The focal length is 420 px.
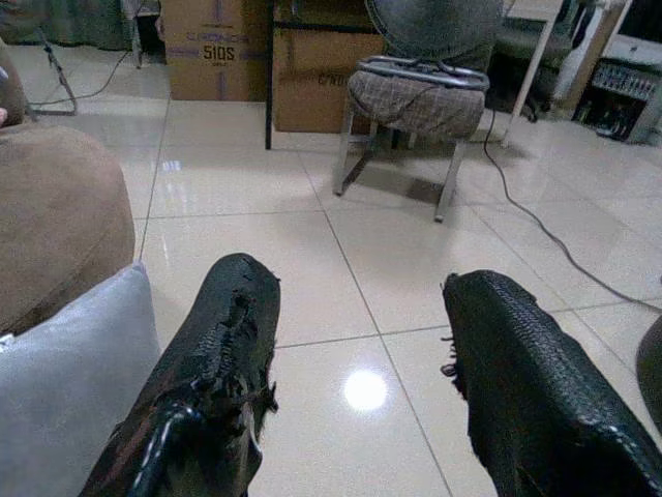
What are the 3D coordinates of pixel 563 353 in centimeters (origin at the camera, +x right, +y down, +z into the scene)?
(3.5, 1.6, 6.3)

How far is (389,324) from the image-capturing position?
997 millimetres

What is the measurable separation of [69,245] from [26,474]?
288 mm

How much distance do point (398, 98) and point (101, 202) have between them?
2.778 ft

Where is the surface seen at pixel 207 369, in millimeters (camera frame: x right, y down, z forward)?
(-17, 18, 60)

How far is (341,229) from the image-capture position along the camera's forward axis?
1296 millimetres

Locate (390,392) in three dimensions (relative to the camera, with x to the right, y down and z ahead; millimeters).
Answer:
(123, 298, 853)

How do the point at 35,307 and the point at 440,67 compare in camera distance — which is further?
the point at 440,67

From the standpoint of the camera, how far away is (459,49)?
127.7cm

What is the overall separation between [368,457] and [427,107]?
905mm

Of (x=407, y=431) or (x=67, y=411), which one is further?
(x=407, y=431)

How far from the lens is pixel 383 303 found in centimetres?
104.8

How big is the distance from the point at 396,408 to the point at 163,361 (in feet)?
2.74

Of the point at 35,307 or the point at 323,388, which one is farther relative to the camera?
the point at 323,388

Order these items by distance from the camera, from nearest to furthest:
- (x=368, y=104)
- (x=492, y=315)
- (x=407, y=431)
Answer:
(x=492, y=315)
(x=407, y=431)
(x=368, y=104)

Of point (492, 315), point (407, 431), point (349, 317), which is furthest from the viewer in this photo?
point (349, 317)

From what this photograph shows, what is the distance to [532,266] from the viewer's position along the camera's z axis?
1.24 meters

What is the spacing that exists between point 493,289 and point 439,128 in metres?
1.20

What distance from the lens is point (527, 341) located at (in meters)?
0.07

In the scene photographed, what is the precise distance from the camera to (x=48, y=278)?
52.7cm

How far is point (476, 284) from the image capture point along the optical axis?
89 mm

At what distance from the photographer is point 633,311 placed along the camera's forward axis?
1.12m

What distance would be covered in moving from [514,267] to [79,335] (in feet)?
3.68
